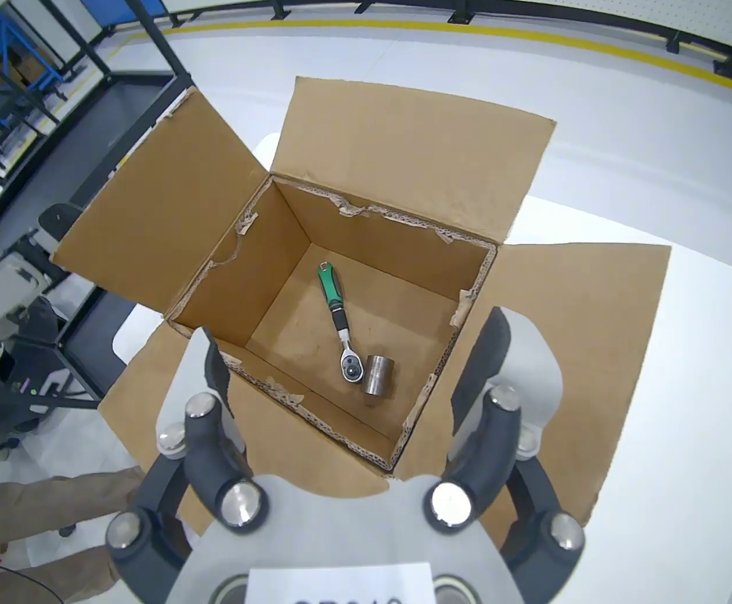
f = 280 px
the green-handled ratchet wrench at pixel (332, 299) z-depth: 17.0 inches
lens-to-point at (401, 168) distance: 12.2 inches
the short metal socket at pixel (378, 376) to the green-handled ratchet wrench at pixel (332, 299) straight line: 5.3 inches
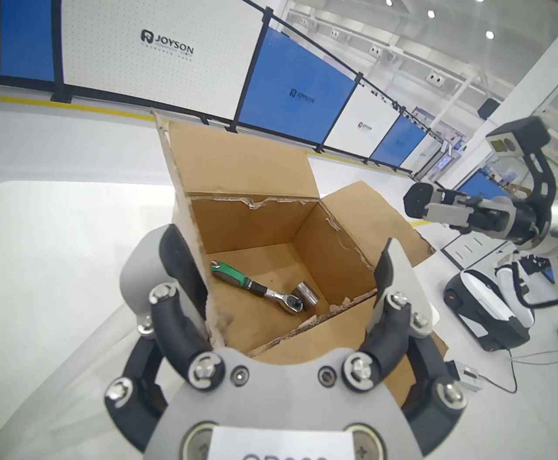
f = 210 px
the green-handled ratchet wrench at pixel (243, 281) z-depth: 15.5 inches
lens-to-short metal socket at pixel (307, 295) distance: 16.9 inches
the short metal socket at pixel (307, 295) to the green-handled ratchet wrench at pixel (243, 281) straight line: 5.4 inches
